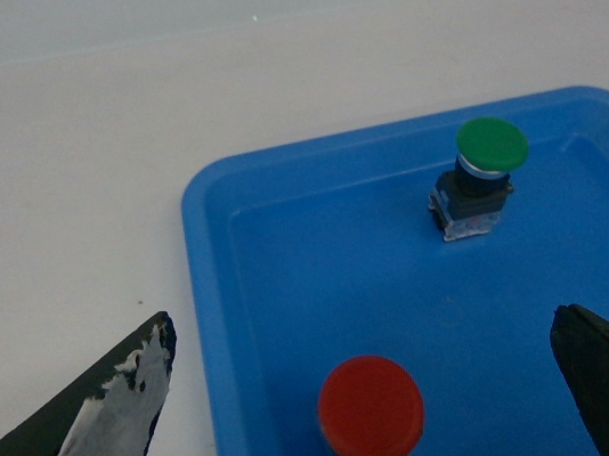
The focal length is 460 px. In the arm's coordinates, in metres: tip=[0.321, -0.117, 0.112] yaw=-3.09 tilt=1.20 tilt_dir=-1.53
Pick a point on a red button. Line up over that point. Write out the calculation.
Red button: pixel (371, 412)
Going straight down, the gripper lands at: (351, 423)
Error right in the picture ≈ 0.007 m
Error up in the picture ≈ 0.004 m
Picture right, in the arm's axes = (cos(yaw), sin(yaw)) = (cos(-3.09), sin(-3.09)) = (-0.999, -0.052)
Picture up, in the arm's axes = (-sin(yaw), cos(yaw)) = (0.052, -0.999)
Move = error right × picture right + error up × picture up = 0.007 × (-0.999, -0.052) + 0.004 × (0.052, -0.999) = (-0.007, -0.004) m
Target = tip + move = (0.321, -0.117) + (-0.007, -0.004) = (0.314, -0.121) m
Distance to move = √((-0.007)² + (-0.004)²) = 0.008 m
Lined up to begin with (within 0.02 m)? 0.008 < 0.02, so yes
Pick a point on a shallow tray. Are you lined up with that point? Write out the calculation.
Shallow tray: pixel (200, 235)
Going straight down, the gripper lands at: (351, 423)
Error right in the picture ≈ -0.077 m
Error up in the picture ≈ 0.111 m
Picture right, in the arm's axes = (cos(yaw), sin(yaw)) = (cos(-3.09), sin(-3.09)) = (-0.999, -0.052)
Picture up, in the arm's axes = (-sin(yaw), cos(yaw)) = (0.052, -0.999)
Move = error right × picture right + error up × picture up = -0.077 × (-0.999, -0.052) + 0.111 × (0.052, -0.999) = (0.083, -0.107) m
Target = tip + move = (0.321, -0.117) + (0.083, -0.107) = (0.404, -0.224) m
Distance to move = √(0.083² + (-0.107)²) = 0.135 m
Lined up (within 0.02 m)? 0.135 ≥ 0.02, so no
